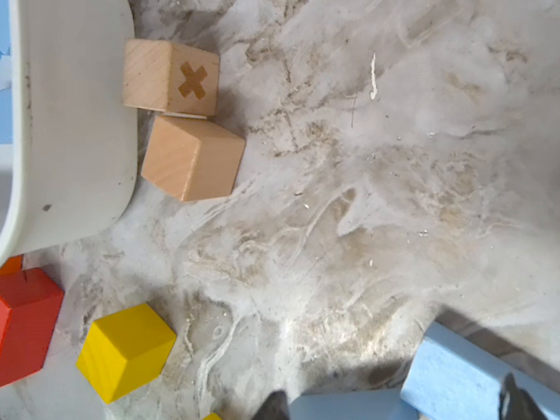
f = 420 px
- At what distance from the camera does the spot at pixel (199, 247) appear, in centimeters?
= 24.9
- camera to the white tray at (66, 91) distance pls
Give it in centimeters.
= 21.9
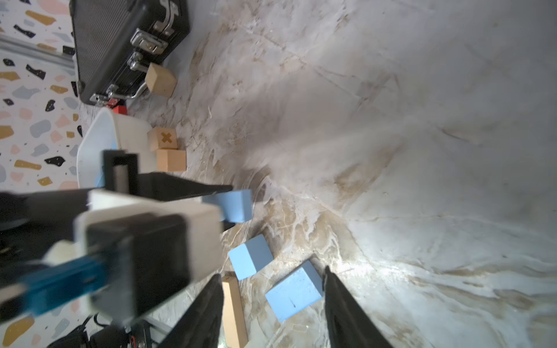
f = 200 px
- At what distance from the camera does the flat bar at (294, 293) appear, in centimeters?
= 18.3
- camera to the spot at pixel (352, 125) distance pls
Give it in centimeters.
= 16.1
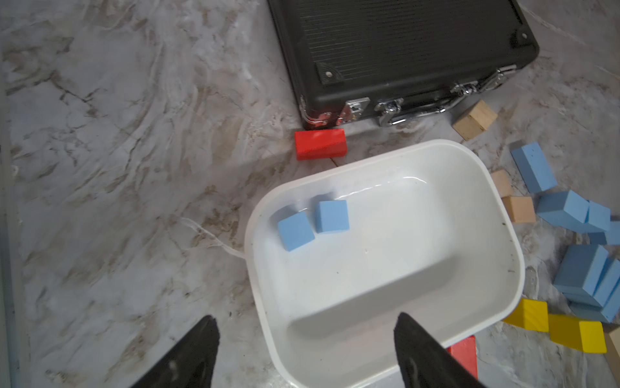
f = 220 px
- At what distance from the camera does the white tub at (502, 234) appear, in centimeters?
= 21.3
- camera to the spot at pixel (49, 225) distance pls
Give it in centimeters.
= 21.6
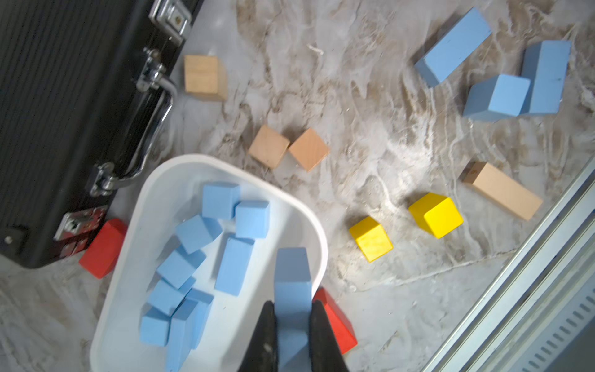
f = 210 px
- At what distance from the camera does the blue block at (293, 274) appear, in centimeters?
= 8.2
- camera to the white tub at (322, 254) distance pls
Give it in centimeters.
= 17.4
